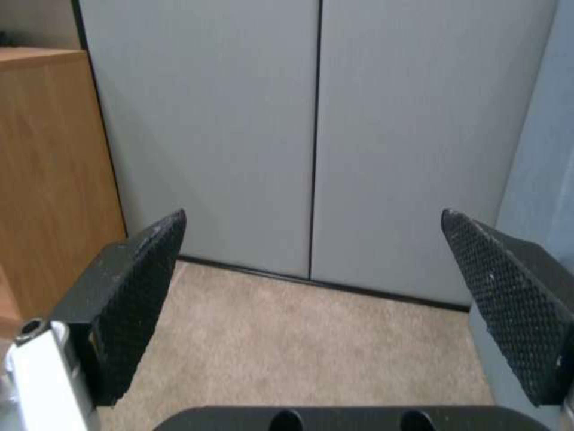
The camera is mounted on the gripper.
What distance is the grey wall panels at column 239, row 118 from the camera at (cm)? A rough figure will do. 66 centimetres
Give me the depth of point column 336, row 381. Report lengths in cm. A rough figure will do. 57 centimetres
Is point column 227, row 144 nearer than 100 centimetres to the camera or not? Yes or no? Yes
Can you tell me whether point column 262, row 243 or point column 545, row 62 is closer to the camera? Point column 545, row 62
Which one is farther, camera-wise: point column 179, row 396 or point column 49, row 275? Point column 49, row 275
Estimate the distance from the camera to point column 362, row 360. Report lengths in cm. A rough figure will do. 60 centimetres
